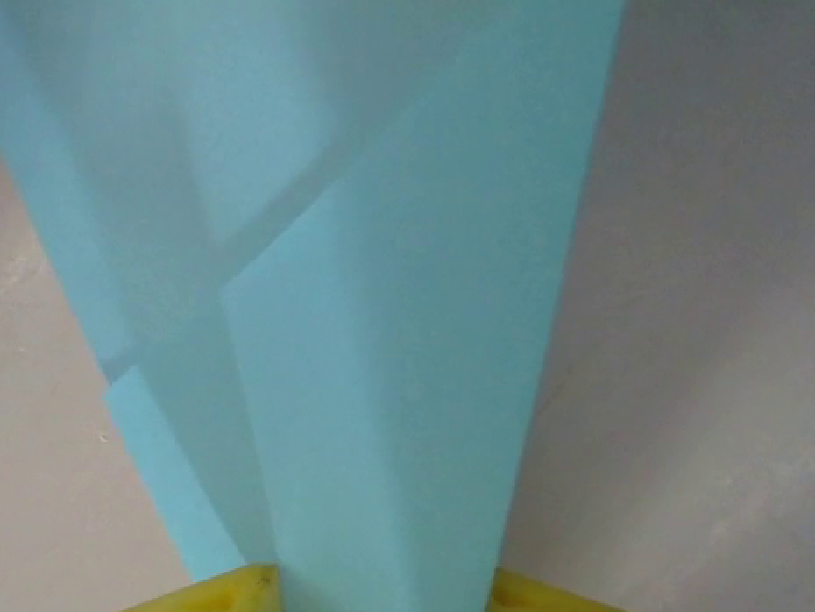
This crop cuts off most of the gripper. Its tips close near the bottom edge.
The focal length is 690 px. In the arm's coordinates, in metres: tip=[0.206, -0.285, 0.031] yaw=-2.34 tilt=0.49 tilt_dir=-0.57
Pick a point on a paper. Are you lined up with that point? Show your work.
Paper: pixel (293, 146)
Spot straight below the gripper: (363, 599)
Offset right in the image: about -0.012 m
Offset up in the image: about 0.067 m
Image right, in the arm's axes = (cos(yaw), sin(yaw)) = (cos(-2.34), sin(-2.34)) = (-0.696, -0.718)
Image up, in the arm's axes = (-sin(yaw), cos(yaw)) = (0.718, -0.696)
Move = offset right * image right + offset up * image up = -0.012 * (-0.696, -0.718) + 0.067 * (0.718, -0.696) = (0.056, -0.038) m
Target = tip + move = (0.206, -0.285) + (0.056, -0.038) = (0.262, -0.323) m
Length of the move = sqrt(0.056^2 + (-0.038)^2) = 0.068 m
Lined up (within 0.02 m)? 0.068 >= 0.02, so no
